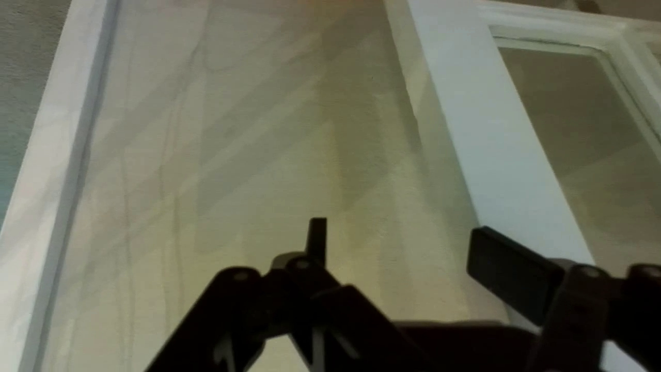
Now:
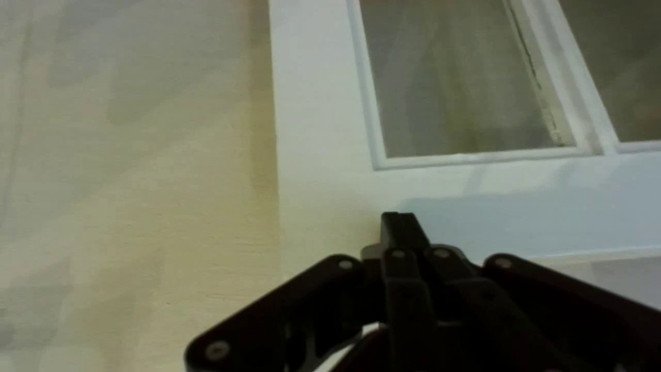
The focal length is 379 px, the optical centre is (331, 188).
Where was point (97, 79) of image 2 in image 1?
[229, 248]
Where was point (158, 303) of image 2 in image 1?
out of view
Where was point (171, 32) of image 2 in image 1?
[277, 201]
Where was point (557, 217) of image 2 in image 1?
out of view
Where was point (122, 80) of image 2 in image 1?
[247, 247]
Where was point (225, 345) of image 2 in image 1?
on the gripper
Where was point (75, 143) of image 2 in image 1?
hidden
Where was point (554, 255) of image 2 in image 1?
out of view
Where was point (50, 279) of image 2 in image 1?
out of view
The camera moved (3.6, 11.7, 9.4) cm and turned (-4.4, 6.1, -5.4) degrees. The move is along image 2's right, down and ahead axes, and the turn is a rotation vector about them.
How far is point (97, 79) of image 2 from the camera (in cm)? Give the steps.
Match in image 1: (229, 248)
Lens distortion: small
With the camera's turn undone = (229, 248) rotated by (4.4, -6.1, 5.4) degrees = (181, 208)
Parallax in y = 208 - 79 = 129 px
Pixels from centre = 208 - 188 = 20 px
Depth = (focal length * move down - pixels from centre * move ahead) / parallax = (379 * 11.7 - 20 * 9.4) / 129 = (4434.3 - 188) / 129 = 4246.3 / 129 = 32.9 cm
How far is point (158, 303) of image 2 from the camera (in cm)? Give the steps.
Match in image 1: out of view, so can't triangulate
Depth ≈ 26.2 cm
